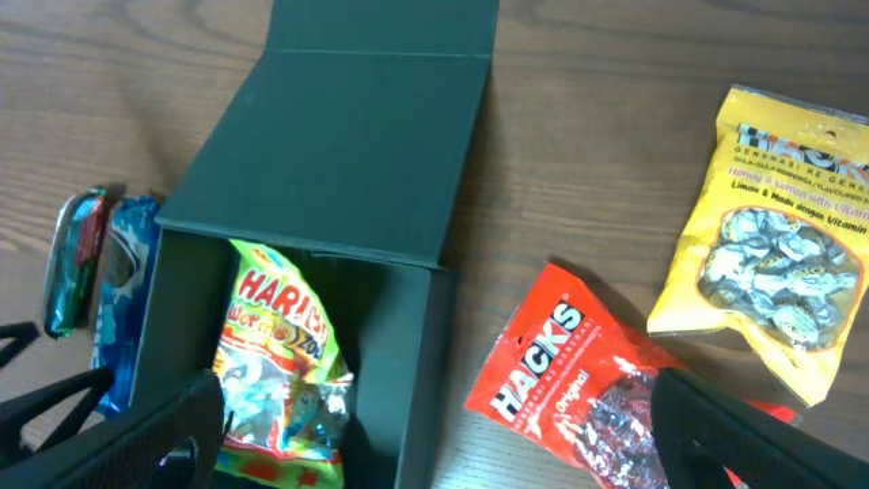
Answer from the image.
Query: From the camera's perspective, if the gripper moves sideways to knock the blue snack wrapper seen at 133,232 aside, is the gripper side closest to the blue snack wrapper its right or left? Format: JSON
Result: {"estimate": "left"}
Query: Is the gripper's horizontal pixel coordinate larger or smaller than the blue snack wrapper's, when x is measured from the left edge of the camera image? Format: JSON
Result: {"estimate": "larger"}
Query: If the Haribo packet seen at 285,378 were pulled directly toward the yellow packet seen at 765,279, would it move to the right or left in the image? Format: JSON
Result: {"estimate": "right"}
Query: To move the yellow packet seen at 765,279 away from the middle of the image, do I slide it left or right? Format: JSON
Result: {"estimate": "right"}
